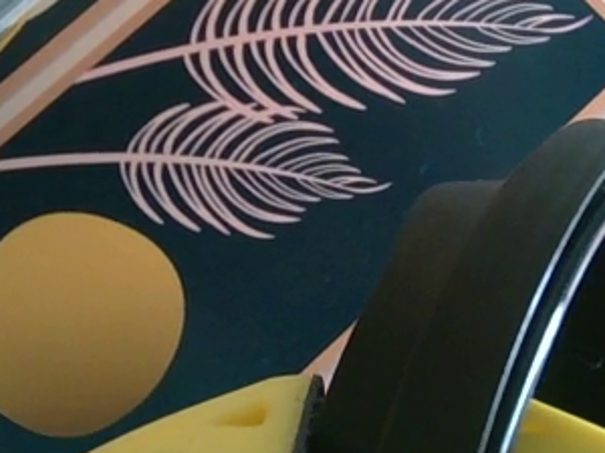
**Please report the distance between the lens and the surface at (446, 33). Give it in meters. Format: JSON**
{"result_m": 0.654}

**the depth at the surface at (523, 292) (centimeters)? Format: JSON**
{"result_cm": 6.9}

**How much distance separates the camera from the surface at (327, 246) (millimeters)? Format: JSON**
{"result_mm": 659}

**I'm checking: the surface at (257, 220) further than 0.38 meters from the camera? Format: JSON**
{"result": true}

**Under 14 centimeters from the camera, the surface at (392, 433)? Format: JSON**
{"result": true}

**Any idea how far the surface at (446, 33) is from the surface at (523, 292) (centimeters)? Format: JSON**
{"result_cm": 61.8}

